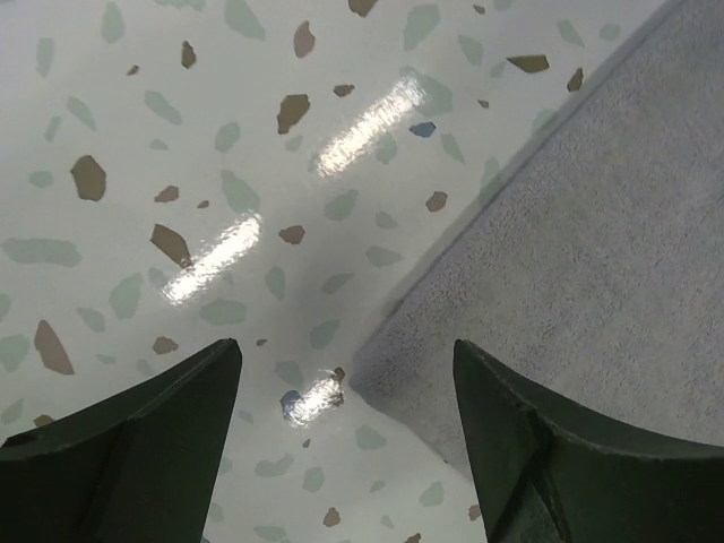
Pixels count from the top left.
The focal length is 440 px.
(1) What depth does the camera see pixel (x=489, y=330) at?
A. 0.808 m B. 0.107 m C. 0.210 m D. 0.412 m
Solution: C. 0.210 m
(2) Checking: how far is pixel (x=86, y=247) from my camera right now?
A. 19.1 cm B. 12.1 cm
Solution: A. 19.1 cm
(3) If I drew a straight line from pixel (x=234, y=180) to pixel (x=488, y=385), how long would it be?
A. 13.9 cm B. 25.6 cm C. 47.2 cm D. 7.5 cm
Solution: A. 13.9 cm
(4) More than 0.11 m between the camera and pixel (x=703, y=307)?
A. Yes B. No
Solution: A. Yes
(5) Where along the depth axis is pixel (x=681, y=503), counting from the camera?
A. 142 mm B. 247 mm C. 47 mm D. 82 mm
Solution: C. 47 mm
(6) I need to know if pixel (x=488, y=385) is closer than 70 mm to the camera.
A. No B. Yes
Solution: A. No
